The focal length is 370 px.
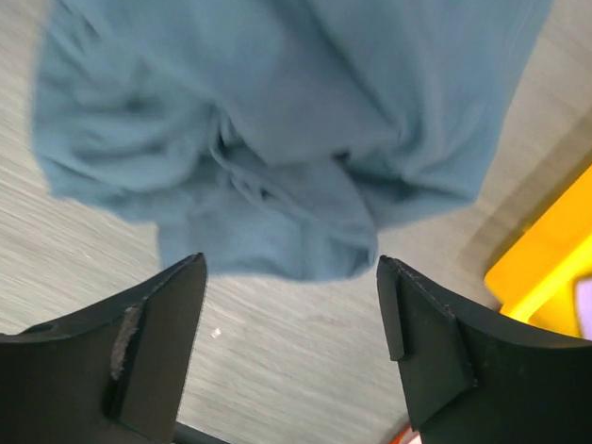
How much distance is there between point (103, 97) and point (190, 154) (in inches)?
2.12

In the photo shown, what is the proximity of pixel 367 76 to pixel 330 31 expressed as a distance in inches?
1.07

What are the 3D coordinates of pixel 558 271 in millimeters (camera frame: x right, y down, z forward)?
(155, 29, 214)

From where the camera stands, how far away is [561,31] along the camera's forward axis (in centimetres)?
23.1

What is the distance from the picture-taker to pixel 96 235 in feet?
0.855

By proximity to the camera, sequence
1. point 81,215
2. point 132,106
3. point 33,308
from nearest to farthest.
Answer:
point 132,106 < point 81,215 < point 33,308

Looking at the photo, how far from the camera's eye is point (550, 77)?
239mm

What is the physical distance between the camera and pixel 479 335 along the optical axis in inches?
2.78

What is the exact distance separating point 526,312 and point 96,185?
262 millimetres

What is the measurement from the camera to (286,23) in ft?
0.512

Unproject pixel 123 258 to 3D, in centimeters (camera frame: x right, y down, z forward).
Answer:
(-12.5, 2.7, 26.7)

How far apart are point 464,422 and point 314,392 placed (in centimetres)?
25.9

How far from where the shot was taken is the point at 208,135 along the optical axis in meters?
0.182

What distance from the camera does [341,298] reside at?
28.5cm

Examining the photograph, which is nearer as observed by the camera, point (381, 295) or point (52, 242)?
point (381, 295)

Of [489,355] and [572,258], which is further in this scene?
[572,258]

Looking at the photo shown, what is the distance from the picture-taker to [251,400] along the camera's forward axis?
1.025 ft

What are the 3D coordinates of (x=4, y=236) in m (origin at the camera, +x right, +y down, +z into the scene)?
(-0.205, 0.010, 0.258)

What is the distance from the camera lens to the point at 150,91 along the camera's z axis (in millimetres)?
180

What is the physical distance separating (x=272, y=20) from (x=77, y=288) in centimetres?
23.6

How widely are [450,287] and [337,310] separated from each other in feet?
0.293

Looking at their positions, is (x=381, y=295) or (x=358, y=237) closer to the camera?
(x=381, y=295)

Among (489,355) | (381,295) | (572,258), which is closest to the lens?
(489,355)
